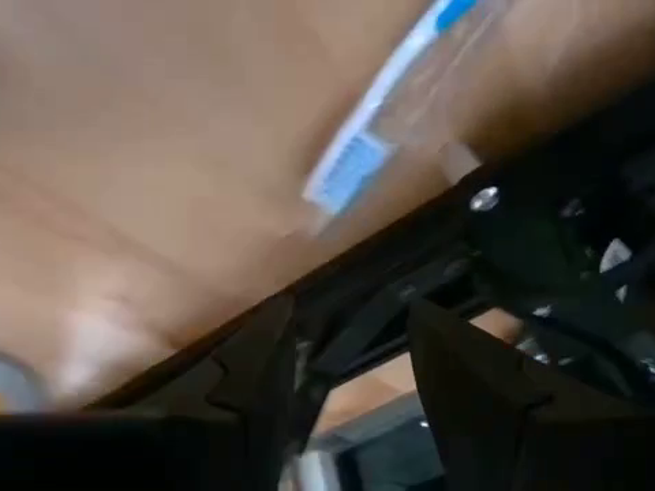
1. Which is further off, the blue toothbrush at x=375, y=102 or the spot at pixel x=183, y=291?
spot at pixel x=183, y=291
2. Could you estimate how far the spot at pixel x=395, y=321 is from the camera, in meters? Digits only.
0.205
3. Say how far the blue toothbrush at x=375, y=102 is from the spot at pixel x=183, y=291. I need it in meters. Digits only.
0.112
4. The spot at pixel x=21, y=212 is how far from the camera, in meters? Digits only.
0.141
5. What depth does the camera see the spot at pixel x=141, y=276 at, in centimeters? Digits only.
17.6
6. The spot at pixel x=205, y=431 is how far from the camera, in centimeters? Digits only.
4.2
